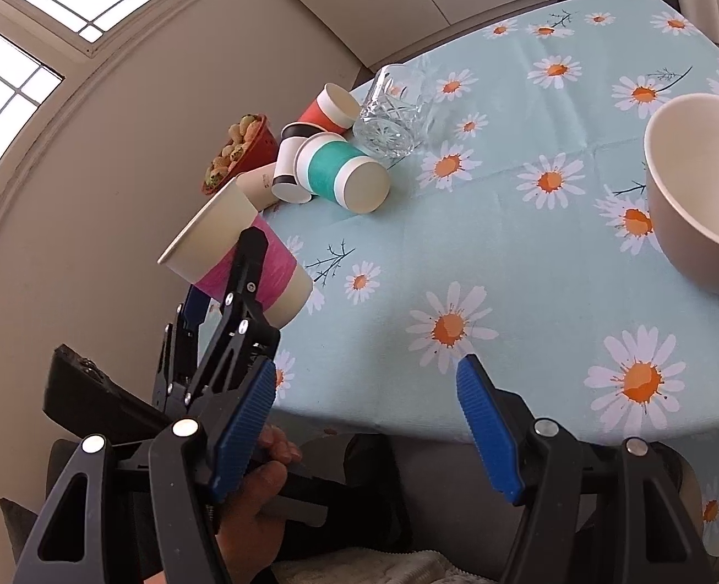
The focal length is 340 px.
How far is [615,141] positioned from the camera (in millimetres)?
184

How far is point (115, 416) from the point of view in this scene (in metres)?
0.117

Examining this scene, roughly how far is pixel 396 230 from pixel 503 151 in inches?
4.78

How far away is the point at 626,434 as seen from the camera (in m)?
0.125

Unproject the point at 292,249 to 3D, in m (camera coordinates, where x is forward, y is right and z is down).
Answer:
(0.409, -0.083, -0.053)

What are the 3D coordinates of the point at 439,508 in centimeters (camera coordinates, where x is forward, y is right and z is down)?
(53.8, 15.0, 41.6)

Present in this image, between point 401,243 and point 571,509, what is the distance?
26.1cm

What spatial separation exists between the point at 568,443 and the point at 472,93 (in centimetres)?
36.4

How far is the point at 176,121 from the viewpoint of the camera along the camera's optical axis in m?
0.780

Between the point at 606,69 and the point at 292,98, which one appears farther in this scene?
the point at 292,98

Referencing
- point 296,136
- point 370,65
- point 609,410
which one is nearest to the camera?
point 609,410

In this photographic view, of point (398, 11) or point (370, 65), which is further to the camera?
point (370, 65)

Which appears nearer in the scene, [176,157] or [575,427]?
[575,427]

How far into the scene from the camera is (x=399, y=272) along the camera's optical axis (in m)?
0.279

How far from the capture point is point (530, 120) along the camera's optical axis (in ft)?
0.808

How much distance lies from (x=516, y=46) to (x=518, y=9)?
1.292m

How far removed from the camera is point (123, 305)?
665 mm

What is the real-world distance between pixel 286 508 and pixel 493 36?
56.0 cm

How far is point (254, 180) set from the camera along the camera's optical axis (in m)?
0.454

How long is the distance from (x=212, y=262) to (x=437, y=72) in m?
0.384

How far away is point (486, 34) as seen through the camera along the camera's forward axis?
13.41 inches

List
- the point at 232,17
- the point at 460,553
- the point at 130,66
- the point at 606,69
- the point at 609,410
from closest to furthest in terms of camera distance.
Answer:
1. the point at 609,410
2. the point at 606,69
3. the point at 460,553
4. the point at 130,66
5. the point at 232,17

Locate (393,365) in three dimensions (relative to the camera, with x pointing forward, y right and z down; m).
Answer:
(0.246, 0.025, 0.055)
